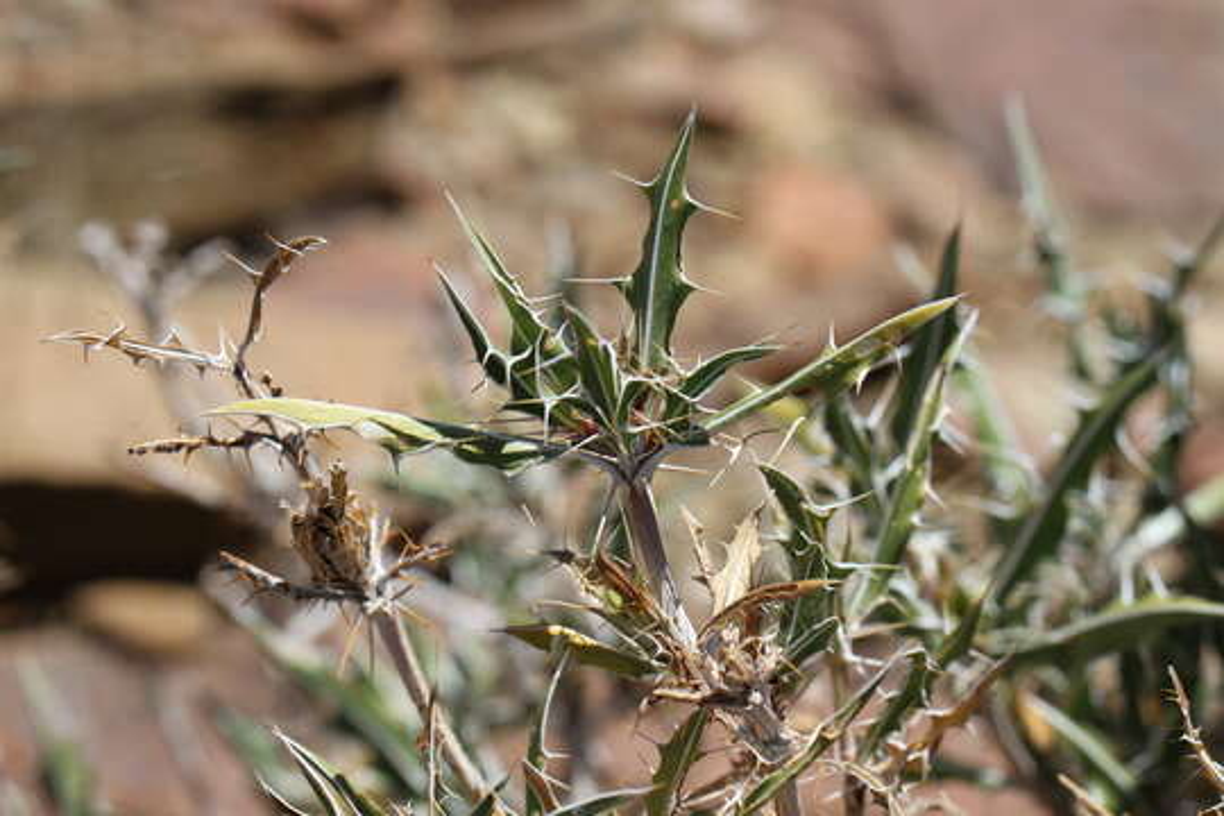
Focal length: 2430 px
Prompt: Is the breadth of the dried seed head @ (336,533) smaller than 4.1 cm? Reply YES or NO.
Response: YES

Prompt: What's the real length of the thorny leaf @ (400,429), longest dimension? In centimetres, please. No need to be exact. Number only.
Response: 6

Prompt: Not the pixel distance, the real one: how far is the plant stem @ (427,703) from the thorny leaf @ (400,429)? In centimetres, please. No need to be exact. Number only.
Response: 6

